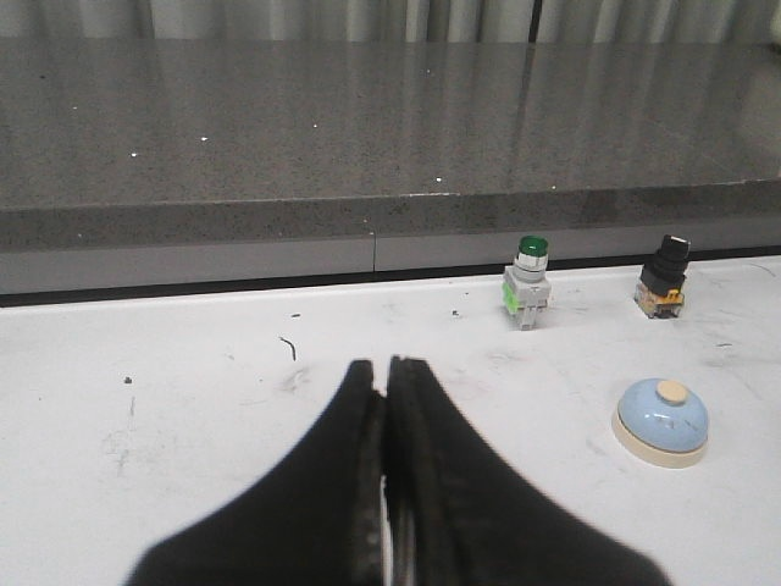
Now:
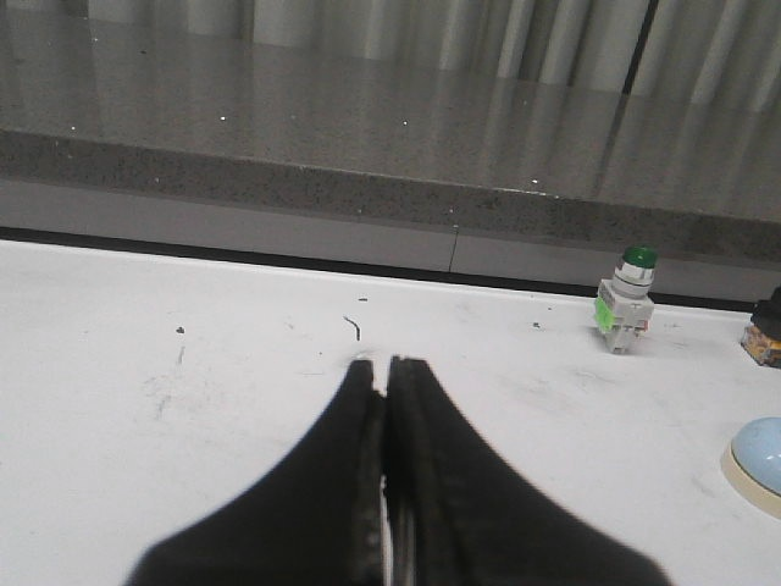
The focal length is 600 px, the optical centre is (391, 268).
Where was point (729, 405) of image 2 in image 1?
[621, 364]
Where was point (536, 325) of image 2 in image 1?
[454, 313]
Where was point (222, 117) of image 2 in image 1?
[133, 153]
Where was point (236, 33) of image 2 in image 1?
[135, 31]
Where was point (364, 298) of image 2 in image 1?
[296, 314]
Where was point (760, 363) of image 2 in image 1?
[651, 316]
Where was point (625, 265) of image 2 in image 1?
[521, 255]
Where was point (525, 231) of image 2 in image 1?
[435, 228]
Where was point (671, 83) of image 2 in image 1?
[574, 26]
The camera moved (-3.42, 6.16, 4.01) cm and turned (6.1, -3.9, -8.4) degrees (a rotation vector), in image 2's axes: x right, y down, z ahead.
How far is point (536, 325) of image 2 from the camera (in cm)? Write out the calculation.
Same point in image 1: (454, 313)
Lens distortion: small
Without the rotation = (454, 313) rotated by (-6.1, 3.9, 8.4) degrees = (485, 391)
Parallax in y = 391 - 325 = 66 px
Pixels from centre = 391 - 268 = 123 px
Depth = (focal length * move down - pixels from centre * move ahead) / parallax = (600 * 6.16 - 123 * 4.01) / 66 = (3696 - 493.23) / 66 = 3202.77 / 66 = 48.5 cm
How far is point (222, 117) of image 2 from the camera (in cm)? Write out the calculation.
Same point in image 1: (133, 153)
Lens distortion: small
Without the rotation = (133, 153) rotated by (-6.1, 3.9, 8.4) degrees = (198, 188)
Parallax in y = 188 - 117 = 71 px
Pixels from centre = 188 - 268 = -80 px
Depth = (focal length * move down - pixels from centre * move ahead) / parallax = (600 * 6.16 - (-80) * 4.01) / 71 = (3696 - (-320.8)) / 71 = 4016.8 / 71 = 56.6 cm
